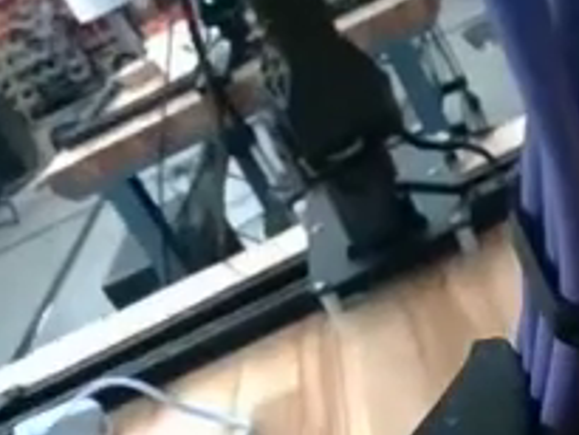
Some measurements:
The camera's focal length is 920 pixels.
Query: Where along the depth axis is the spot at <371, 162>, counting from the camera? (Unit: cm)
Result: I'd estimate 67.0 cm.
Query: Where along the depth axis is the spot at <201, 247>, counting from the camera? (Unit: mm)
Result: The camera is 2126 mm from the spot at <201, 247>.
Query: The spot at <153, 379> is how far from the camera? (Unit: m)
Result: Somewhere near 0.737 m.
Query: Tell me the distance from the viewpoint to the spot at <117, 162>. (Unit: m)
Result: 1.880 m from the camera.
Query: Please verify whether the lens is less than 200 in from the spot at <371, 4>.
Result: yes
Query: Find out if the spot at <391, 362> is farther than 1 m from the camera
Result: no
